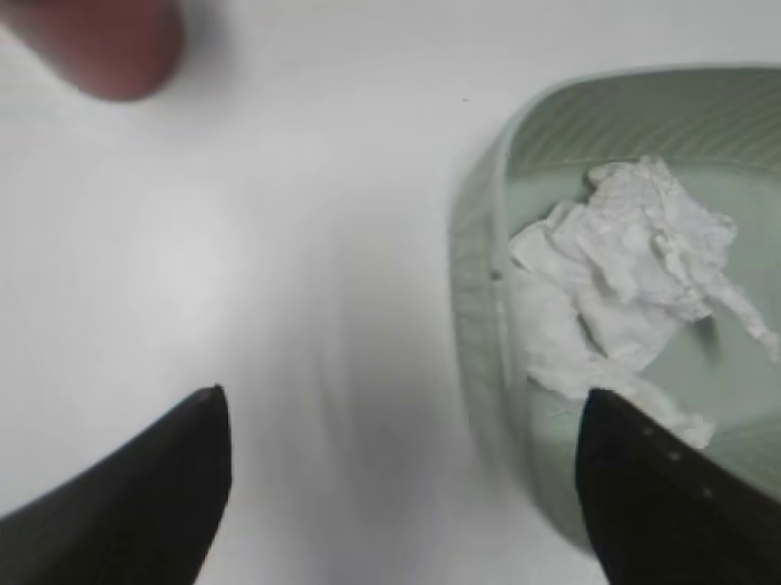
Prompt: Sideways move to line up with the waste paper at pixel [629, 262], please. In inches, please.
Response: 3.9 in to the right

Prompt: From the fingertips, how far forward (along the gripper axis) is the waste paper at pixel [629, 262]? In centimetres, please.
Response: 14.6 cm

